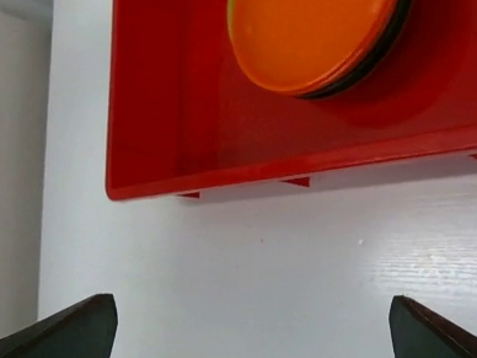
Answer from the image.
the orange plate seen at (x=309, y=14) fingertip range	12 inches
